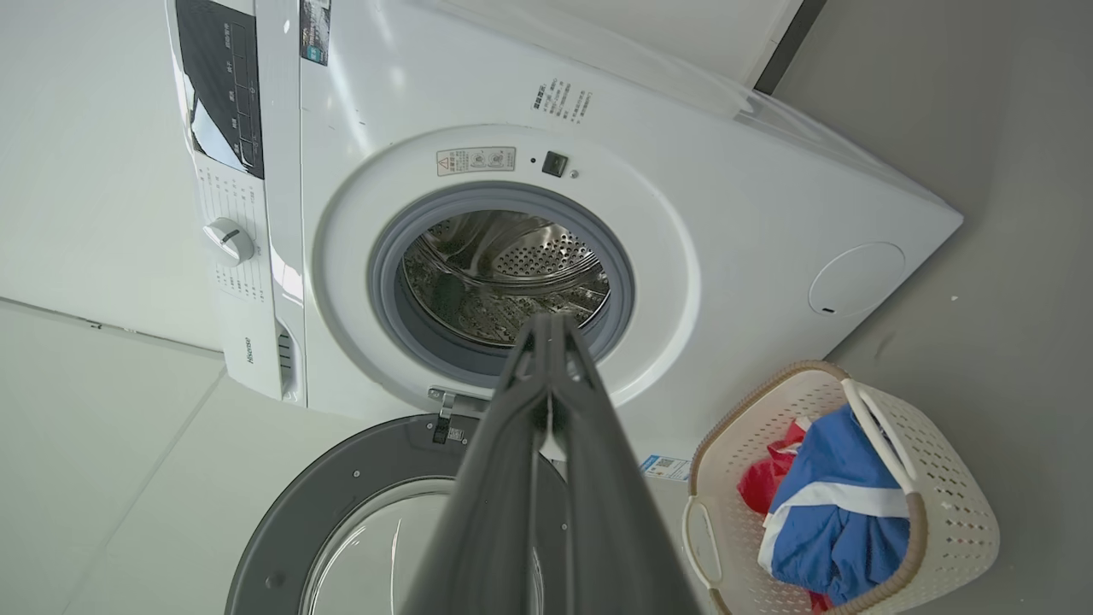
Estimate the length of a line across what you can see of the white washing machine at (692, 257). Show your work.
Physical span ≈ 90.9 cm
Endpoints: (218, 307), (953, 230)
Span in the image = sqrt((953 - 218)^2 + (307 - 230)^2) = 739 px
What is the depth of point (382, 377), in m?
0.637
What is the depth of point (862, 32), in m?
0.685
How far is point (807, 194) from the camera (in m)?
0.424
